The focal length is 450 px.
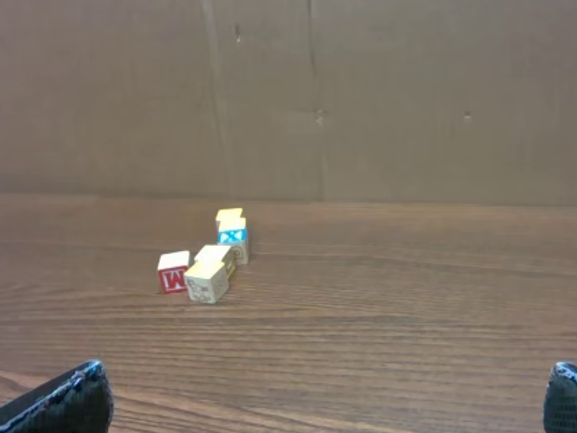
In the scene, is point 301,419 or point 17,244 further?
point 17,244

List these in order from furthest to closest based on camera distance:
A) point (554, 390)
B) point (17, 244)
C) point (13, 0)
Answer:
point (13, 0) → point (17, 244) → point (554, 390)

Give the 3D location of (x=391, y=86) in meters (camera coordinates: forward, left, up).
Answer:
(0.565, -0.132, 0.165)

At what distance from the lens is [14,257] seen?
59.4cm

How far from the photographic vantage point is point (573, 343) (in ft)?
1.114

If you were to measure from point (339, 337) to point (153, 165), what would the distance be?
0.469 metres

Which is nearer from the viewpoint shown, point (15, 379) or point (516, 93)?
point (15, 379)

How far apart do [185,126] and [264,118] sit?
0.127 m

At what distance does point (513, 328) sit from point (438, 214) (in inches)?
9.17

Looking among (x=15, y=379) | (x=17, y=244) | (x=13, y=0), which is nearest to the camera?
(x=15, y=379)

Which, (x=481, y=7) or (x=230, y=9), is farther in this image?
(x=230, y=9)

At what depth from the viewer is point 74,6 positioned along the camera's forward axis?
0.658 meters

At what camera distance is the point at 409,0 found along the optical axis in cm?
51.8

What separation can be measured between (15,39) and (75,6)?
129mm

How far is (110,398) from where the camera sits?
0.100 meters

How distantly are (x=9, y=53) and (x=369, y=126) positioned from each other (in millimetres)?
571

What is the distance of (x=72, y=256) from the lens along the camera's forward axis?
58.0 cm

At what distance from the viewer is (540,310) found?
0.381 metres

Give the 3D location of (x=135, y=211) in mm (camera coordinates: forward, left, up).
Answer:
(695, 228, 7)

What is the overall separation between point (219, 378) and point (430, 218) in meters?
0.340

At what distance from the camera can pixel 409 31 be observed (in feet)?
1.744

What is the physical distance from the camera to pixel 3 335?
0.442m

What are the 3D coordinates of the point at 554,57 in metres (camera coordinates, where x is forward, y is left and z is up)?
(0.494, -0.307, 0.184)
